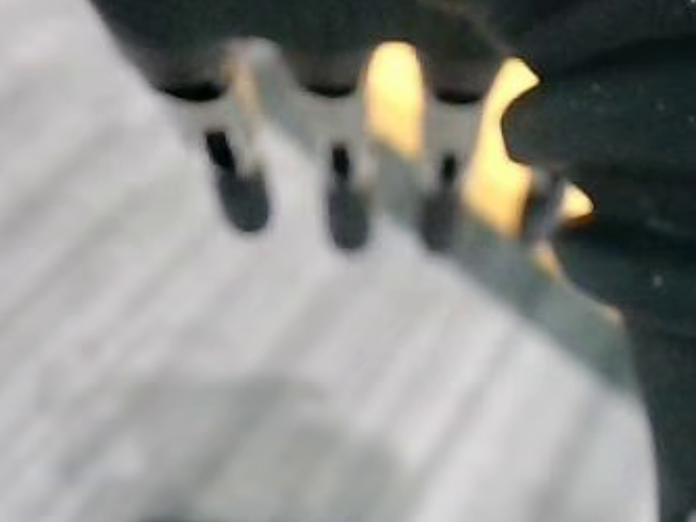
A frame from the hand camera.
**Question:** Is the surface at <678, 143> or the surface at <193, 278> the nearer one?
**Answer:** surface at <678, 143>

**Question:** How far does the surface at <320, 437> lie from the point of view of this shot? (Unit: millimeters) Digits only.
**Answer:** 559

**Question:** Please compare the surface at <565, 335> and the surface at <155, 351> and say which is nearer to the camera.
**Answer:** surface at <155, 351>

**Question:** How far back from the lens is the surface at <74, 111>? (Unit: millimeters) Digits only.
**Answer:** 643

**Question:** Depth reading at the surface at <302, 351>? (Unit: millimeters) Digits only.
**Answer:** 591

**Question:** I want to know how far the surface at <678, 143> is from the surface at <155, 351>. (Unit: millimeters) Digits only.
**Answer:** 546

